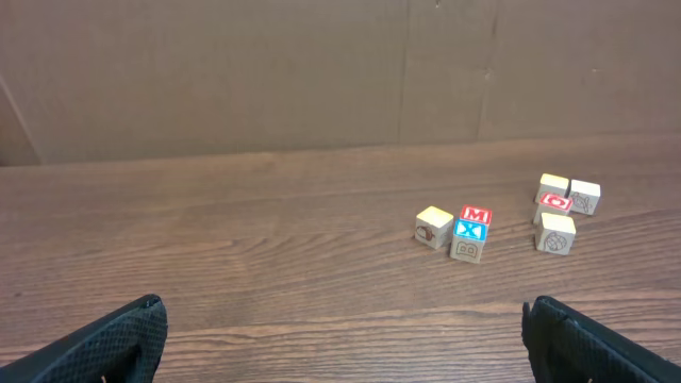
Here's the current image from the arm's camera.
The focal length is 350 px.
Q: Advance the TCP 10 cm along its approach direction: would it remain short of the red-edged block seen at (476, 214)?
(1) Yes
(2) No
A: 1
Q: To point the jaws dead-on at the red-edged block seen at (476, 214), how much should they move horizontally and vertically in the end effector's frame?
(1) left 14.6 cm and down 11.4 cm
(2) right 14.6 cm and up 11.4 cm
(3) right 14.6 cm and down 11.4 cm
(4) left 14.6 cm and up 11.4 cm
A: 3
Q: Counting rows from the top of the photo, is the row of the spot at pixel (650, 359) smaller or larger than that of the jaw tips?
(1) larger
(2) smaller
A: 1
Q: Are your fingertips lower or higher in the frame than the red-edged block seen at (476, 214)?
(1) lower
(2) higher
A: 1
